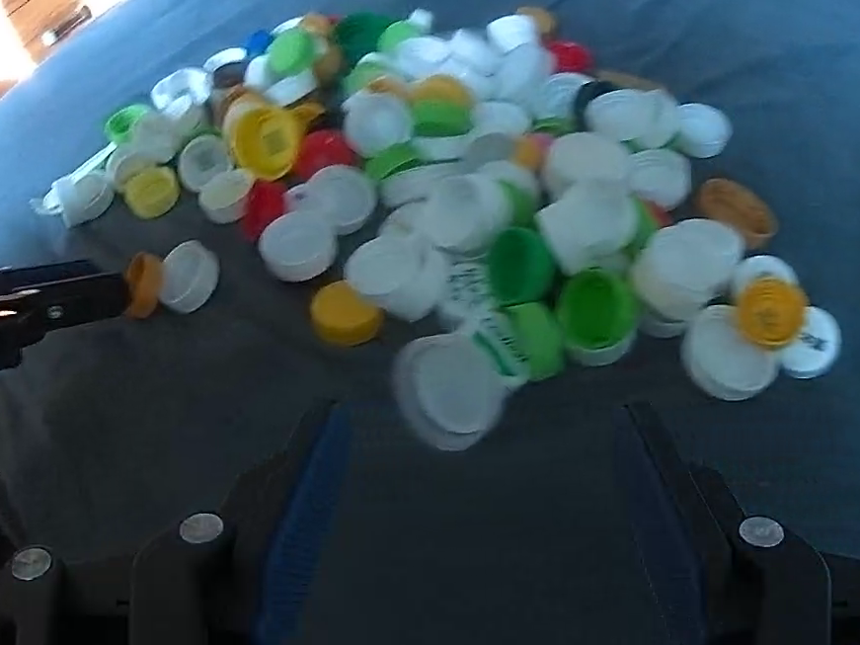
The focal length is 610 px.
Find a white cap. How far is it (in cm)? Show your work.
Position in the image: (296, 246)
Edges: (266, 265), (331, 226)
Span in pixels = √((331 - 266)² + (265 - 226)²) = 76 px
True span ≈ 3.3 cm
Depth = focal length × true span / span in pixels = 610 × 3.3 / 76 = 26.5 cm
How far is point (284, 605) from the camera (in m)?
0.066
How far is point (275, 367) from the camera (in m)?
0.239
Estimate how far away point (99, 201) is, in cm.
30.0
